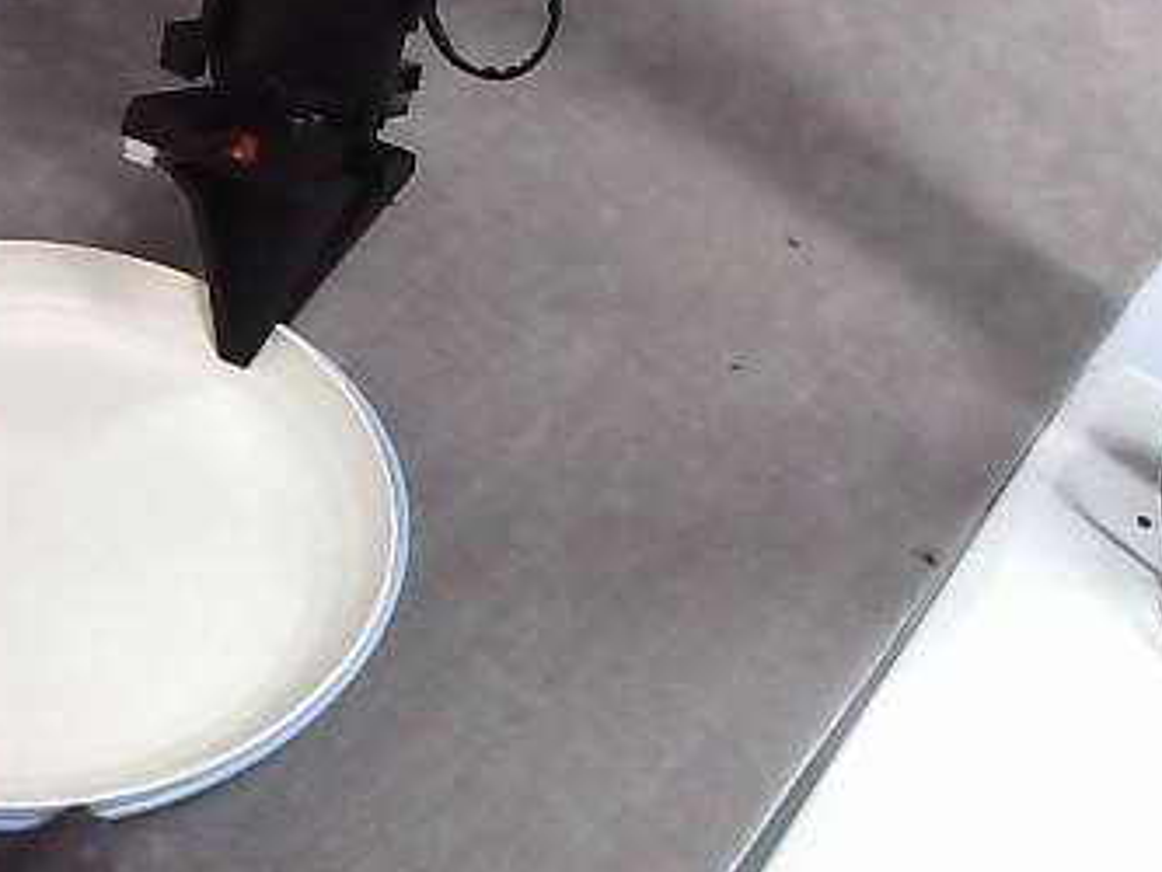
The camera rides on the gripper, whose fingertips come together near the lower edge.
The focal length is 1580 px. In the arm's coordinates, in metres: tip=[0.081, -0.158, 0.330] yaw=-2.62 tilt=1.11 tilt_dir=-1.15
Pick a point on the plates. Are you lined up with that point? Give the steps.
Plates: at (12, 535)
Spot straight below the gripper: below the picture
Error right in the picture ≈ -0.154 m
Error up in the picture ≈ 0.249 m
Picture right, in the arm's axes = (cos(yaw), sin(yaw)) = (cos(-2.62), sin(-2.62)) = (-0.867, -0.498)
Picture up, in the arm's axes = (-sin(yaw), cos(yaw)) = (0.498, -0.867)
Move = error right × picture right + error up × picture up = -0.154 × (-0.867, -0.498) + 0.249 × (0.498, -0.867) = (0.258, -0.139) m
New position = tip + move = (0.081, -0.158) + (0.258, -0.139) = (0.339, -0.297) m
Length of the move = √(0.258² + (-0.139)²) = 0.293 m
Lined up (within 0.02 m)? 0.293 ≥ 0.02, so no
